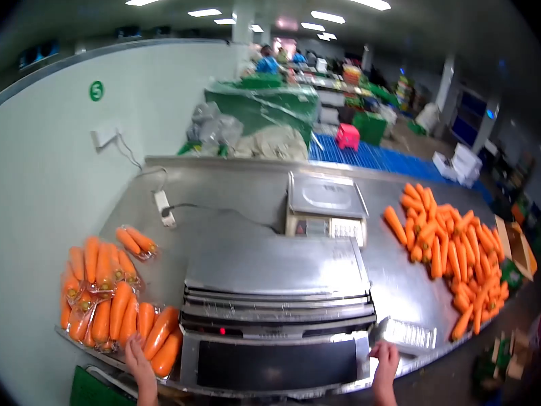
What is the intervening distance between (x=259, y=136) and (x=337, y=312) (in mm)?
1766

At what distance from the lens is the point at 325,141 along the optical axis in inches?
105.02

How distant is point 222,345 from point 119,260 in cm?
47.5

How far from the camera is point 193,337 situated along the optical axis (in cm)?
40.2

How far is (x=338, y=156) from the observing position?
2.555 metres

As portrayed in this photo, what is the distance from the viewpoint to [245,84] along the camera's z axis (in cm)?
197.2

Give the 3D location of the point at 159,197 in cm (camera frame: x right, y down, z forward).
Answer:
(-51.2, -2.6, 86.8)

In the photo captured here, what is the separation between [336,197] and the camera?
2.796 ft

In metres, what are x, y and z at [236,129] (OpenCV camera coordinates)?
(-0.333, -0.710, 1.925)

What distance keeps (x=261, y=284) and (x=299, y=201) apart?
44.7 centimetres

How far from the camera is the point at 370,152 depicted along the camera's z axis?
2859mm

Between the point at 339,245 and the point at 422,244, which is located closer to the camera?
the point at 339,245

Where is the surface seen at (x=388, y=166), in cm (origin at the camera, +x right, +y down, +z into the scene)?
(174.1, -54.4, 269.8)

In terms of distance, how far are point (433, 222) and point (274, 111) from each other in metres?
1.864

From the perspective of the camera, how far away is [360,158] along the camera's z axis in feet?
8.791

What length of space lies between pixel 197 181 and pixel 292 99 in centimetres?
146.5

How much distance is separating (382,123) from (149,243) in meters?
3.800

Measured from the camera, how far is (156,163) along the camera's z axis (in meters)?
1.068

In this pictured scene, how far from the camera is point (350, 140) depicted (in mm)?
2683

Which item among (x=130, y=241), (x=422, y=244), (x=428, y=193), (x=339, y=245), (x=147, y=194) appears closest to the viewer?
(x=339, y=245)

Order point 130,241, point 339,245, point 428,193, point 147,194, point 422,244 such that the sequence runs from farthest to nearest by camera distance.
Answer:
point 428,193, point 147,194, point 422,244, point 130,241, point 339,245

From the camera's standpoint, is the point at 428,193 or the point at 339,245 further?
the point at 428,193
